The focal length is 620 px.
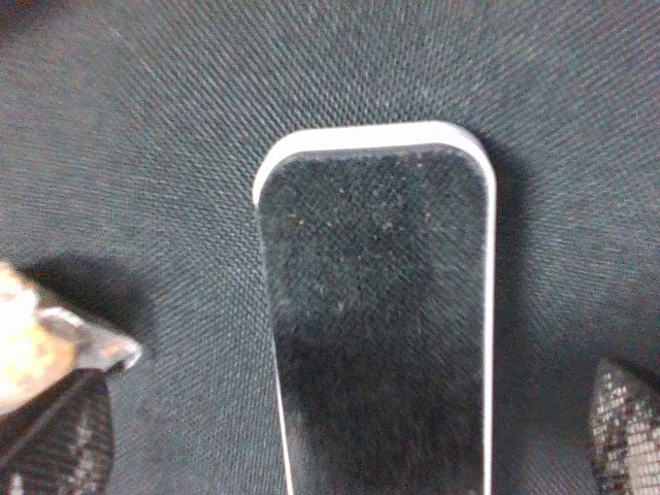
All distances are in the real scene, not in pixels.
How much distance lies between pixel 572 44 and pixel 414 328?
81mm

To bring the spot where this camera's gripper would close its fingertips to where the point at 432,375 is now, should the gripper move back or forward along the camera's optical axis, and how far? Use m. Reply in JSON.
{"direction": "forward", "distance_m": 0.040}

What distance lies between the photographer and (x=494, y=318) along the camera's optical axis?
7.24 inches

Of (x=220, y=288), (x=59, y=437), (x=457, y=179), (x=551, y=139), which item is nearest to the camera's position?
(x=59, y=437)

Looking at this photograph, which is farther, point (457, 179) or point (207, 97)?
point (207, 97)

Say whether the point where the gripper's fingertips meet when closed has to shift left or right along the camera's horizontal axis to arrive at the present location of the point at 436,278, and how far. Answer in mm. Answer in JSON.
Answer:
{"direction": "right", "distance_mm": 22}

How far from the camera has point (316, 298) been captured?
15.5 cm

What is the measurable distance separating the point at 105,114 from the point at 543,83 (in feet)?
0.387

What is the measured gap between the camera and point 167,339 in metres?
0.196

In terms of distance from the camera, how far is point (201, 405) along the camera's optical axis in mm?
203

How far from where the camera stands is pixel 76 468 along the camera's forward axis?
110mm

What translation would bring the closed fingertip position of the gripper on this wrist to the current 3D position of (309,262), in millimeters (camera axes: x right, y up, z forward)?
(-9, 28, 33)

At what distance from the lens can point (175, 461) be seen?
0.211 m

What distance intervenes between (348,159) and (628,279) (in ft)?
0.300

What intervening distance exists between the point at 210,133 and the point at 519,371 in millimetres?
115

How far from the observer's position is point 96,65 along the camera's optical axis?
0.169 metres

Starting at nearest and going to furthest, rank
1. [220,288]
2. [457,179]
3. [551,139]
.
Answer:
[457,179], [551,139], [220,288]

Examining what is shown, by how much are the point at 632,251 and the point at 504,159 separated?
4.5 cm

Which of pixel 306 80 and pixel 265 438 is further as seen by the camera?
pixel 265 438

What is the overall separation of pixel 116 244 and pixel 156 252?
0.48 inches

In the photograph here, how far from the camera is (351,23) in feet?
0.525

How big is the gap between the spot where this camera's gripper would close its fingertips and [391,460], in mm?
57

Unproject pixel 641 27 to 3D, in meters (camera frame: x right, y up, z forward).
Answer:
(0.077, 0.055, 0.155)

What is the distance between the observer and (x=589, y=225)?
0.173m

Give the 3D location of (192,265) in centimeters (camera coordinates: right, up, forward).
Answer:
(-4.1, -0.4, 18.7)

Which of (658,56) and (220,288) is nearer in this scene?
(658,56)

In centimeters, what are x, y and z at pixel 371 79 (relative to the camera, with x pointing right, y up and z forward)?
(1.2, 4.5, 16.4)
